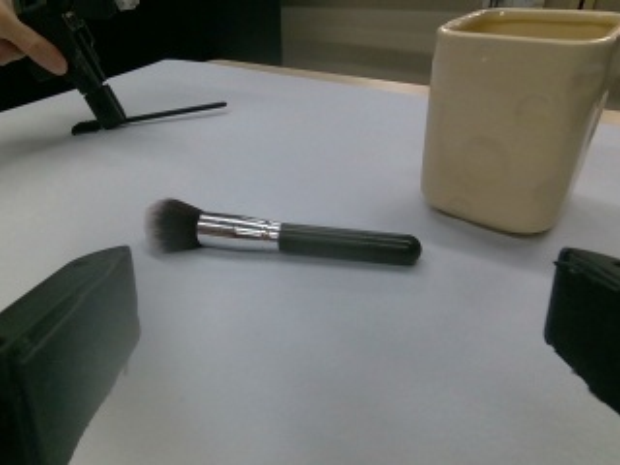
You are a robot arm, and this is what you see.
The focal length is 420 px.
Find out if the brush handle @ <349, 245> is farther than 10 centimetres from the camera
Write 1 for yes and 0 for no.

1

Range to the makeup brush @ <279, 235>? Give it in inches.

around 9.5 inches

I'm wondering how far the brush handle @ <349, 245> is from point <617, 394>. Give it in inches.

around 6.4 inches

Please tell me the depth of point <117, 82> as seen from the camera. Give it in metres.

around 0.584 metres

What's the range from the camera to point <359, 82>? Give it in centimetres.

around 58.3 centimetres

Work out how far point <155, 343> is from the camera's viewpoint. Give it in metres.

around 0.201 metres

